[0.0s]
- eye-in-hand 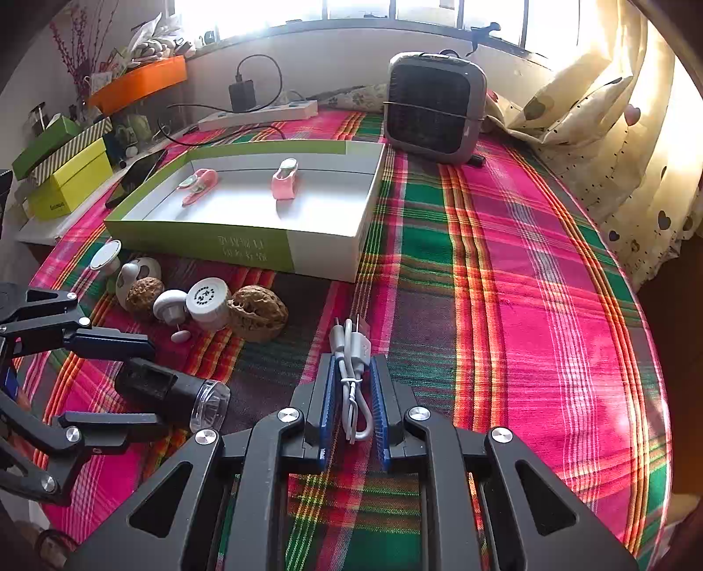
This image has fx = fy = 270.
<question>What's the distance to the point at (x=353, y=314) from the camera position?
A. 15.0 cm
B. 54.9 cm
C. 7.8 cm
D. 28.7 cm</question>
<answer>A. 15.0 cm</answer>
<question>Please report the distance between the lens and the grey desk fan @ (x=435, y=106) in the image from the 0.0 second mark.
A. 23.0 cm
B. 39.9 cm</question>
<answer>A. 23.0 cm</answer>
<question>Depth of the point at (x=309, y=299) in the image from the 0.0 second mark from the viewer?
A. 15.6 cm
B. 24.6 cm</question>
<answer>A. 15.6 cm</answer>
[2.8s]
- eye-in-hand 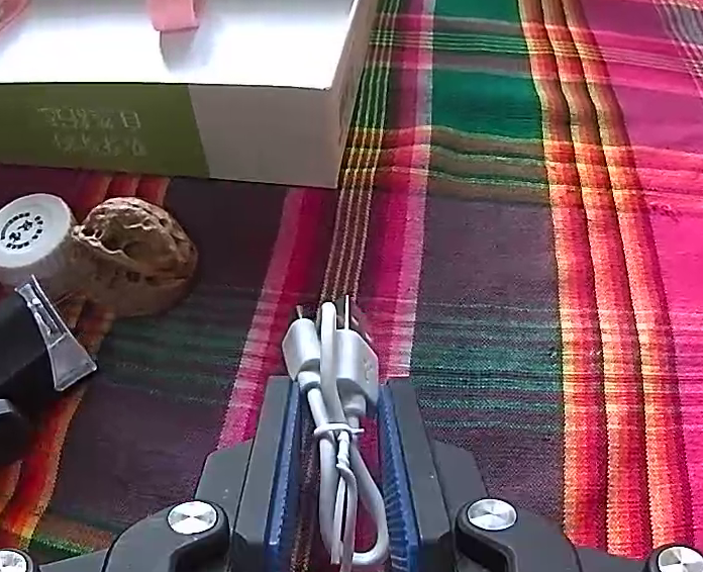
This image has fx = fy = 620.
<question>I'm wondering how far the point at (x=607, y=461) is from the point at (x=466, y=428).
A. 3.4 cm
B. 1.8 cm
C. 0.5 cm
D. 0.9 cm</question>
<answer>A. 3.4 cm</answer>
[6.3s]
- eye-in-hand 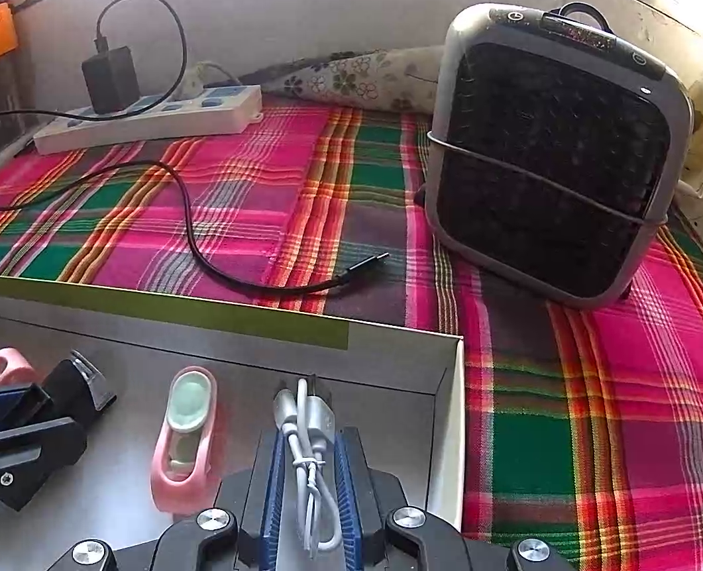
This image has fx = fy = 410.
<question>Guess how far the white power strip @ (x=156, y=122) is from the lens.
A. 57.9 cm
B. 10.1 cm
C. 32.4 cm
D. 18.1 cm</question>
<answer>C. 32.4 cm</answer>
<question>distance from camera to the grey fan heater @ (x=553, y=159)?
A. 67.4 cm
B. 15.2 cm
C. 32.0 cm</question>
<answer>B. 15.2 cm</answer>
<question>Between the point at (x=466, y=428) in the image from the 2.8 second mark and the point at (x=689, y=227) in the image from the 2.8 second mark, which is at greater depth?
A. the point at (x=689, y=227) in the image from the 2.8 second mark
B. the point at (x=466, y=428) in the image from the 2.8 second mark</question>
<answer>A. the point at (x=689, y=227) in the image from the 2.8 second mark</answer>
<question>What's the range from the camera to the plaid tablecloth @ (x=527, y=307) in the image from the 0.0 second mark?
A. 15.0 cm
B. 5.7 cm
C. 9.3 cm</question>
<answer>A. 15.0 cm</answer>
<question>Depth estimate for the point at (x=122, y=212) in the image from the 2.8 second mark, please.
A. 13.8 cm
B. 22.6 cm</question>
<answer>A. 13.8 cm</answer>
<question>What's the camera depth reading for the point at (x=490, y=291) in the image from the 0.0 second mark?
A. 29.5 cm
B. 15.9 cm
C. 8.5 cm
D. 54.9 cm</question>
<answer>B. 15.9 cm</answer>
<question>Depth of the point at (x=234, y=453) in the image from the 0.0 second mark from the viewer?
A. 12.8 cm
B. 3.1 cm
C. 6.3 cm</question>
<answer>C. 6.3 cm</answer>
